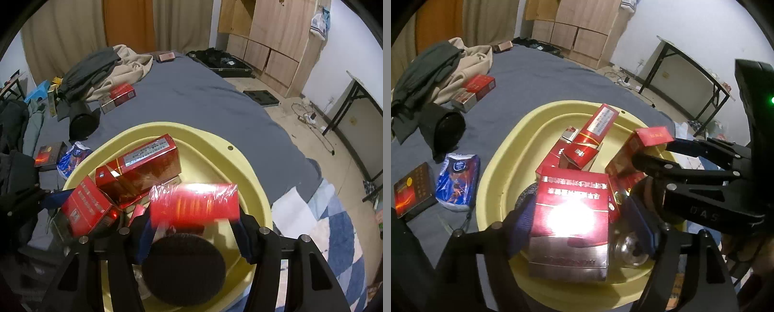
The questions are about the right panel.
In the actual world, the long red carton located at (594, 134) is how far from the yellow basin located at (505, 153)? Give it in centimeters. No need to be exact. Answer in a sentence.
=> Taking depth into account, the long red carton located at (594, 134) and the yellow basin located at (505, 153) are 9 cm apart.
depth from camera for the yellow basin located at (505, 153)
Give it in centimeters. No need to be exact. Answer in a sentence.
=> The camera is separated from the yellow basin located at (505, 153) by 14 cm.
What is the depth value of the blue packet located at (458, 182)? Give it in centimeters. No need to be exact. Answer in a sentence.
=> The blue packet located at (458, 182) sits 12 cm from the camera.
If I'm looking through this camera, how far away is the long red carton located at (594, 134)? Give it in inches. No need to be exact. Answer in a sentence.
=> The depth of the long red carton located at (594, 134) is 6 in.
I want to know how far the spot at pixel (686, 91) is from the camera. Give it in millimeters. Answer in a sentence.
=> The range from the camera to the spot at pixel (686, 91) is 1323 mm.
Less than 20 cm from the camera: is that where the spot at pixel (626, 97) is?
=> no
